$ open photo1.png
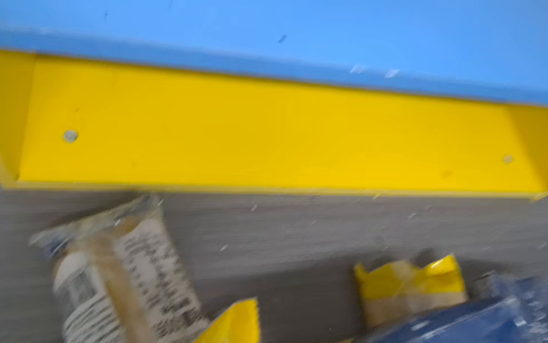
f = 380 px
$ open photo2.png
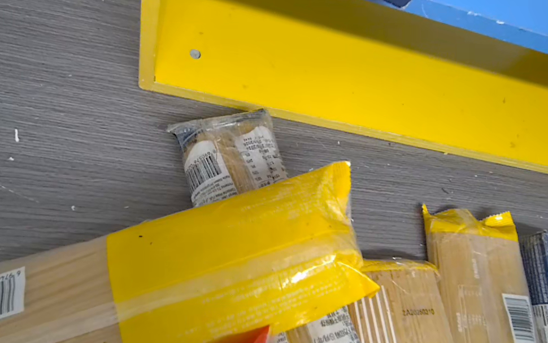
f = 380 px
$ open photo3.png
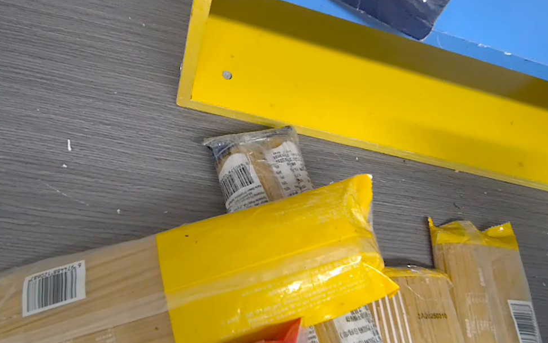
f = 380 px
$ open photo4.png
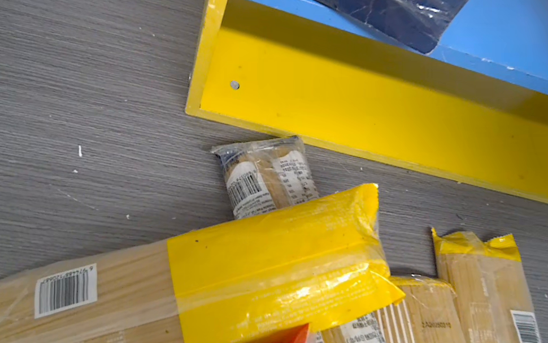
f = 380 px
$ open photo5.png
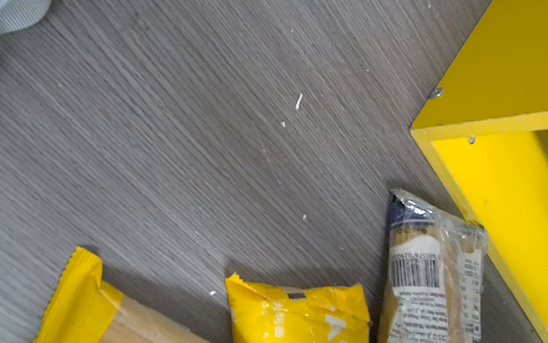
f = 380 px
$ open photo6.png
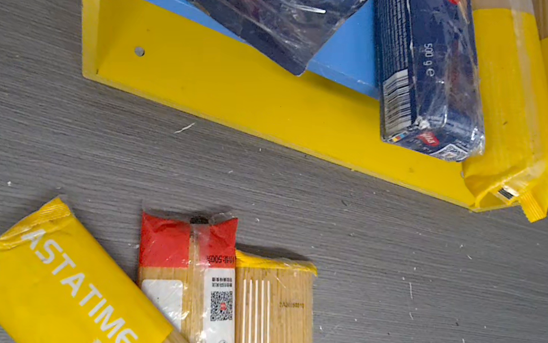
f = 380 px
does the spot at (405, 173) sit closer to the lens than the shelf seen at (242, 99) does no
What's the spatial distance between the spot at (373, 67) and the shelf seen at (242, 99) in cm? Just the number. 14.5
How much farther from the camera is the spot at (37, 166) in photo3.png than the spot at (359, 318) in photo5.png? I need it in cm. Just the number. 4.8
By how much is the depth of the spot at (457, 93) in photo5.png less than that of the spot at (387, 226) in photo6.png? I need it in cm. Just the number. 17.4
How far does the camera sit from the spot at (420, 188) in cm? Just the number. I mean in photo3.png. 40.7
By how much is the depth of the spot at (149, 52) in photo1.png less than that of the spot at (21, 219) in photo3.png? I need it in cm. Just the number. 9.2
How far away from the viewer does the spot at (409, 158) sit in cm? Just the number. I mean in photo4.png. 41.6
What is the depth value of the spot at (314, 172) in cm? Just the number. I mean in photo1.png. 33.5
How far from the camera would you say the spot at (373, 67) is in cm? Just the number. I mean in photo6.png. 30.3
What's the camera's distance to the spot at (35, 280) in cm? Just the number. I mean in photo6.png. 26.0
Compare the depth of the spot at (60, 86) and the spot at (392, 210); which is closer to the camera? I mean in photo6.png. spot at (60, 86)
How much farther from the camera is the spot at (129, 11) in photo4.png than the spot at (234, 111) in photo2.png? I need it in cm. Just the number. 5.1
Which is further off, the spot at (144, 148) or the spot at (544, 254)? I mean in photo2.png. spot at (544, 254)
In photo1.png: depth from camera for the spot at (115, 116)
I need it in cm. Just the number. 29.2
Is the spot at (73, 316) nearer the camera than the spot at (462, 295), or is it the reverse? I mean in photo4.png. spot at (73, 316)
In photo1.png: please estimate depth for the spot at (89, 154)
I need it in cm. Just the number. 27.0
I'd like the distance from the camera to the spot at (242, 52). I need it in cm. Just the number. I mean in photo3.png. 38.8
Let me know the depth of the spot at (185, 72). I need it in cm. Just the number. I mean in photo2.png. 32.2
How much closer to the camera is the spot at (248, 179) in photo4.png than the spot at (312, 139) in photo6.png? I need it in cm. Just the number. 12.0
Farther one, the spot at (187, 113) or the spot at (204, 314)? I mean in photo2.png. spot at (187, 113)
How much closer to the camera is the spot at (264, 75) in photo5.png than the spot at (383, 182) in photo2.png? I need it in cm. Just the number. 13.6
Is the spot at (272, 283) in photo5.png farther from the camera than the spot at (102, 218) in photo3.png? no
